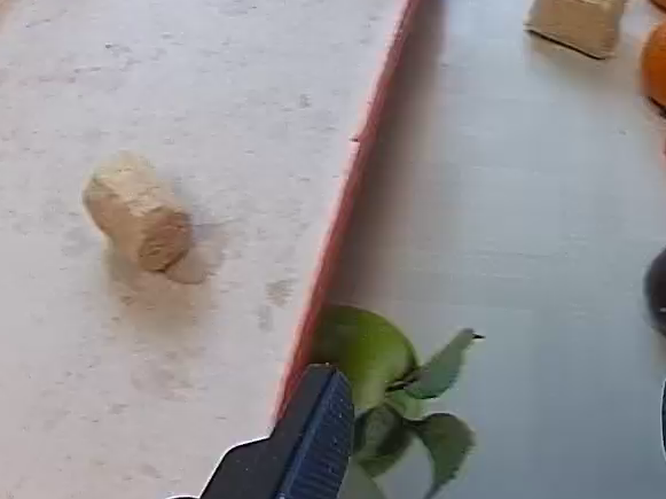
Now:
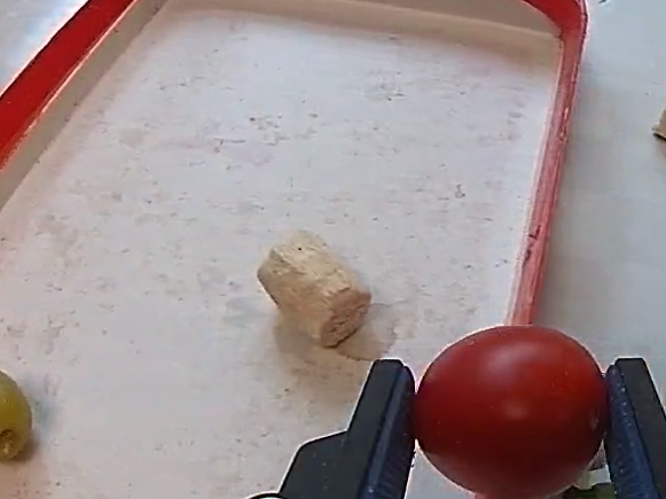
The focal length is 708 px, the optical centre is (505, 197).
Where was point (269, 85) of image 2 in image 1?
[129, 10]
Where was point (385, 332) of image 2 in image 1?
[214, 253]
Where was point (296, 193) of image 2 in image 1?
[141, 116]
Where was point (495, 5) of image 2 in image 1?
out of view
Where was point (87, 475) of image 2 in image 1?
out of view
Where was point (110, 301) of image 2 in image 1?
out of view
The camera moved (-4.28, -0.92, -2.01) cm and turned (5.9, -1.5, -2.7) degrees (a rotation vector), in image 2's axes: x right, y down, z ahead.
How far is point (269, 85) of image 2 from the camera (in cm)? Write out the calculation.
Match in image 1: (129, 10)
Lens distortion: too large to triangulate
Depth ≈ 27.4 cm
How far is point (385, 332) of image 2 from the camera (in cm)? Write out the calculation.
Match in image 1: (214, 253)
Lens distortion: too large to triangulate
Depth ≈ 20.9 cm
